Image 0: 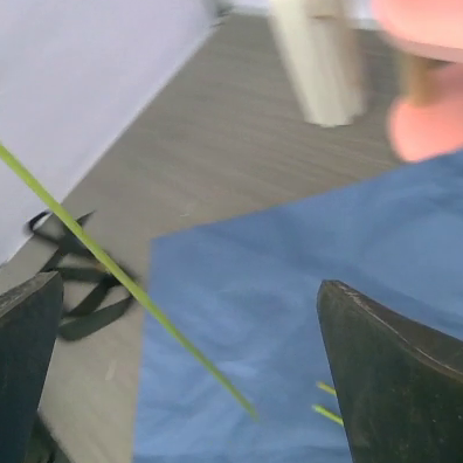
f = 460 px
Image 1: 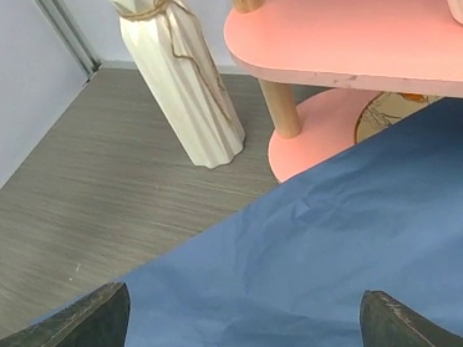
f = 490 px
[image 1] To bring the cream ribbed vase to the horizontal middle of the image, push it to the right.
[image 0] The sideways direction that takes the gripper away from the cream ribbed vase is left.
